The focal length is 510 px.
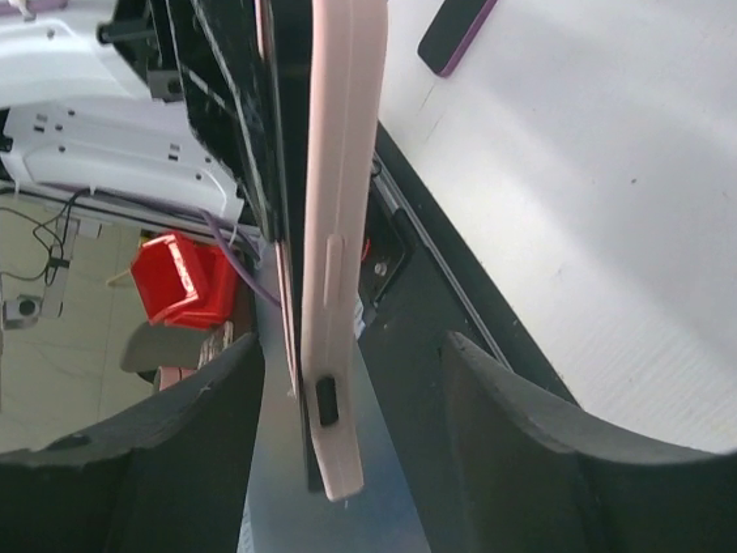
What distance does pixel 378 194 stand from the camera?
0.550 m

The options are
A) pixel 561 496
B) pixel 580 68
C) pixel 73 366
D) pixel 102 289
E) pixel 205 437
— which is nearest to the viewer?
pixel 561 496

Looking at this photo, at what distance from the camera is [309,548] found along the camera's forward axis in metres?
0.522

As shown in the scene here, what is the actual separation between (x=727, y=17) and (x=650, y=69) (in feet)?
0.138

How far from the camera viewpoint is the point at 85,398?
8.457ft

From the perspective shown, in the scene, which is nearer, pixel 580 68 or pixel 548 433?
pixel 548 433

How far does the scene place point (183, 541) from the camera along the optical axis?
79 millimetres

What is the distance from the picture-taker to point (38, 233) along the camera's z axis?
75.8 cm

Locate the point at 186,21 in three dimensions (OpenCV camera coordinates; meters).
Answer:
(-0.061, -0.085, 0.168)

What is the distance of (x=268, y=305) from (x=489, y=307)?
46.2cm

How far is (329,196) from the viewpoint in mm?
95

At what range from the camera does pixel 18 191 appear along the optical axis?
2.311 feet

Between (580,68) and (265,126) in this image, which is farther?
(580,68)

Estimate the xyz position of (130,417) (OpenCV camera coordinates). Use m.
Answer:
(-0.041, 0.024, 0.085)

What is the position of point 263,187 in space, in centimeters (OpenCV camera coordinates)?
(-2.9, -2.5, 14.1)

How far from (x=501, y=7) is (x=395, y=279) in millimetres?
257

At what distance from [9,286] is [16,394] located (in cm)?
205.9

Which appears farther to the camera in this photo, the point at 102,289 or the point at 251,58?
the point at 102,289

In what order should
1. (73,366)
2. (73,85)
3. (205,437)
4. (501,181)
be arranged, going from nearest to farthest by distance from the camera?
(205,437)
(73,85)
(501,181)
(73,366)

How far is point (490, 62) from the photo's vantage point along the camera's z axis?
444mm

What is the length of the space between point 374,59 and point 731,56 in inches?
10.88

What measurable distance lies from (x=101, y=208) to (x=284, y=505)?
0.508 meters

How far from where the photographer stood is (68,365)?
104.17 inches
